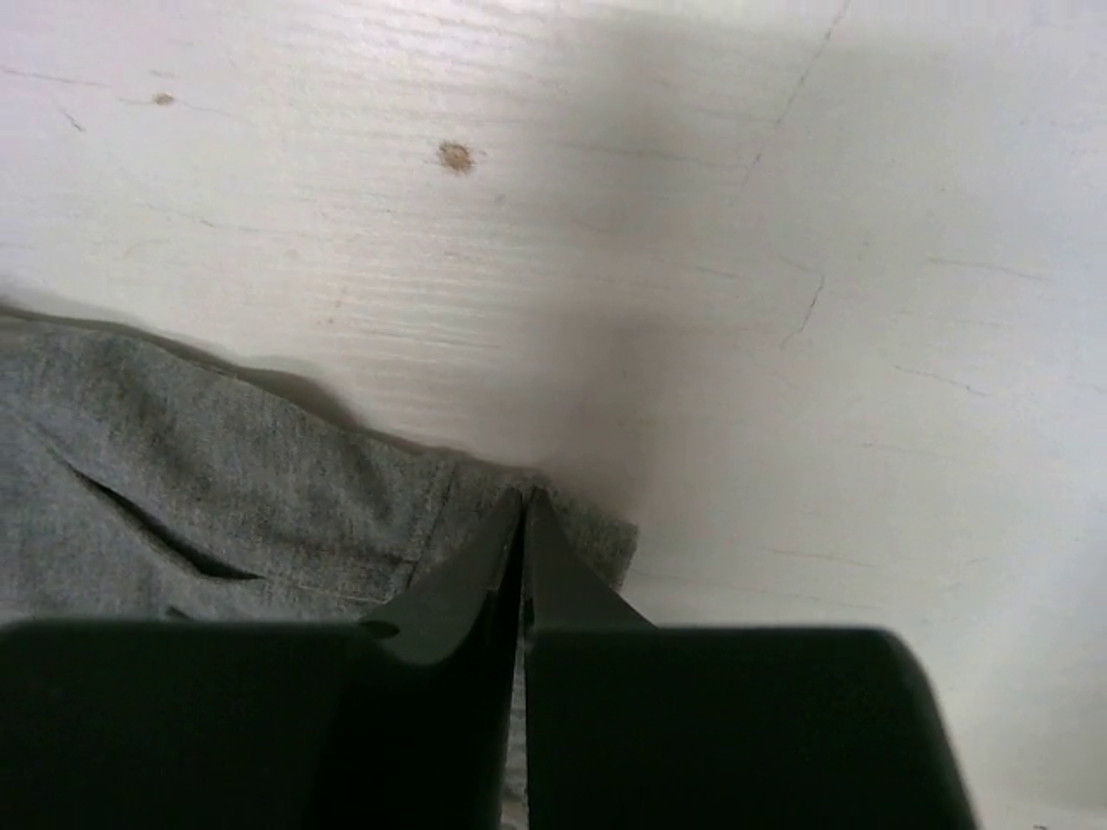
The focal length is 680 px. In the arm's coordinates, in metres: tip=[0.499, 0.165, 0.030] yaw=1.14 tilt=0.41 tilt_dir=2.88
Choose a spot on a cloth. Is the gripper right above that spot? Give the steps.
Cloth: at (175, 491)
Where the gripper would land: (531, 468)
Offset right in the picture ≈ -0.084 m
Offset up in the picture ≈ -0.004 m
Picture right, in the arm's axes = (cos(yaw), sin(yaw)) = (cos(1.14), sin(1.14)) = (0.418, 0.909)
Picture up, in the arm's axes = (-sin(yaw), cos(yaw)) = (-0.909, 0.418)
Move = offset right × picture right + offset up × picture up = -0.084 × (0.418, 0.909) + (-0.004) × (-0.909, 0.418) = (-0.031, -0.078) m
Target = tip + move = (0.499, 0.165) + (-0.031, -0.078) = (0.468, 0.087) m
Distance to move = √((-0.031)² + (-0.078)²) = 0.084 m
Lined up (within 0.02 m)? 0.084 ≥ 0.02, so no
